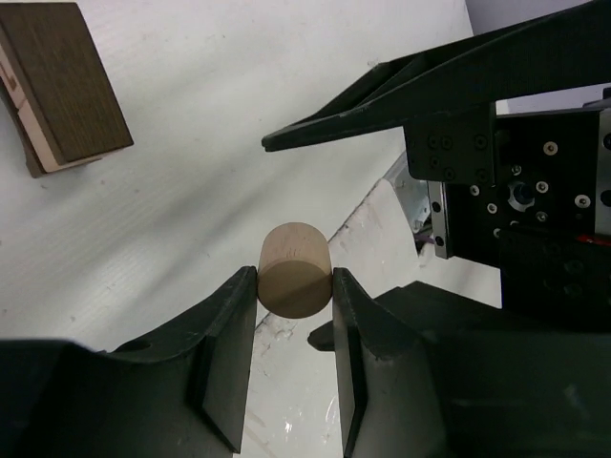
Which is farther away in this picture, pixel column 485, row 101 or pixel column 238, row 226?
Pixel column 238, row 226
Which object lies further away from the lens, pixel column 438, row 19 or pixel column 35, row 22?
Pixel column 438, row 19
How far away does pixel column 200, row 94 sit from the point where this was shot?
10.8in
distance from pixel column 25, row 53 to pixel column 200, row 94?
5.6in
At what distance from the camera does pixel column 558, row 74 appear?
4.9in
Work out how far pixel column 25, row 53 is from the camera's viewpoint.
5.5in
